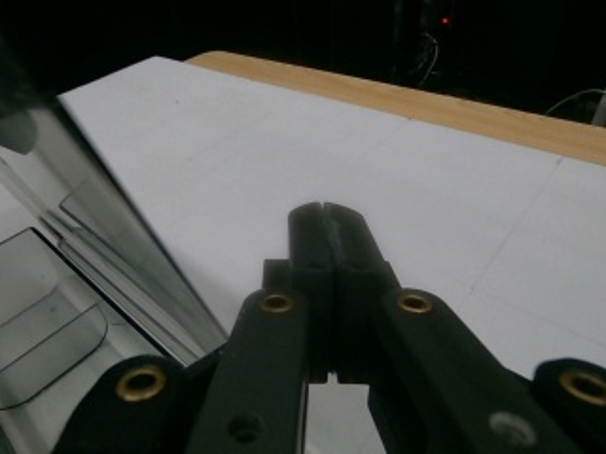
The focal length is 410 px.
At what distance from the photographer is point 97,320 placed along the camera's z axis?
19.8 centimetres

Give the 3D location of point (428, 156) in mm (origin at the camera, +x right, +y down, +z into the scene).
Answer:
(95, -54, 315)

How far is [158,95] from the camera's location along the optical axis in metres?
0.454

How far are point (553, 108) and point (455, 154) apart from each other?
1.370 metres

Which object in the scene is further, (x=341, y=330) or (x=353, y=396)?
(x=353, y=396)

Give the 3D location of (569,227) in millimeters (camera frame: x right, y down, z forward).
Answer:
(155, 1, 243)

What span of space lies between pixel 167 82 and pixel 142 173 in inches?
7.82

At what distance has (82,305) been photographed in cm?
22.7

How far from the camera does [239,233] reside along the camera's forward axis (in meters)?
0.264

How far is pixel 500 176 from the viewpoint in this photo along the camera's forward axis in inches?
11.26

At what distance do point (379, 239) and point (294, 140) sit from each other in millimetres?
140

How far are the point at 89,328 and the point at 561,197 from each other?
0.284 meters

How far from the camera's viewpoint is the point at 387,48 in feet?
4.915

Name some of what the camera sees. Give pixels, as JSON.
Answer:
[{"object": "lid", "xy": [116, 265]}]

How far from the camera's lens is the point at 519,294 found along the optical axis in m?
0.210

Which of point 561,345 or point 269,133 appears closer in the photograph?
point 561,345

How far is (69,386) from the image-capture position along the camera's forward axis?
0.187 metres

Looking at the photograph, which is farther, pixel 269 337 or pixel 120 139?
pixel 120 139
